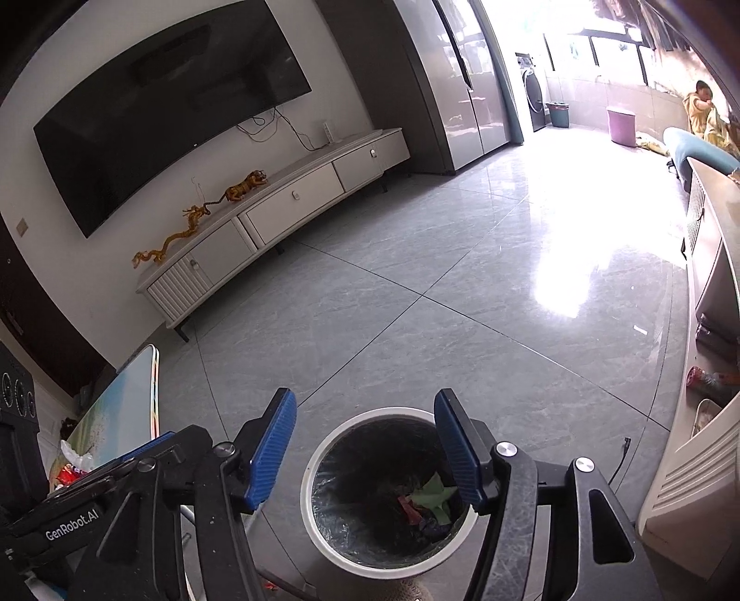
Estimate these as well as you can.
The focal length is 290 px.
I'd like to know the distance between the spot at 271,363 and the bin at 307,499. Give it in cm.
67.9 cm
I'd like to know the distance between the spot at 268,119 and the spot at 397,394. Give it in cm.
167.5 cm
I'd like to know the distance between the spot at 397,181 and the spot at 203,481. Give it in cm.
203.2 cm
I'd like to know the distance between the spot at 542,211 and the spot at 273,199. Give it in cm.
132.5 cm
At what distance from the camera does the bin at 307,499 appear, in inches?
13.6 in
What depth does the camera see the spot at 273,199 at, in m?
1.321 m
